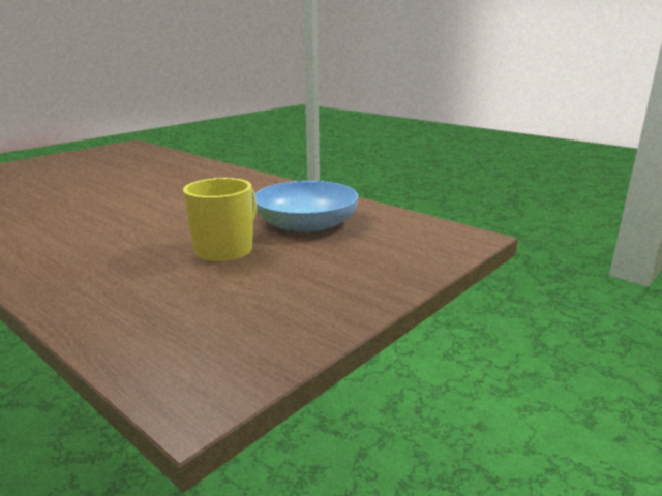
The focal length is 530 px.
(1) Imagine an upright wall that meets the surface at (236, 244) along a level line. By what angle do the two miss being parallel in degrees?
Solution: 5 deg
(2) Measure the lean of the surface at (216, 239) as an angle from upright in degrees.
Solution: 4 deg
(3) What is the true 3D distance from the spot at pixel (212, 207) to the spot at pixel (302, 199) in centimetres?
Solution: 26 centimeters
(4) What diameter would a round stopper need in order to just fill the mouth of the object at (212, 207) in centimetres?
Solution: 8 centimeters
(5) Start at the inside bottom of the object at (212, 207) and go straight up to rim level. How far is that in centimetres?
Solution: 9 centimeters
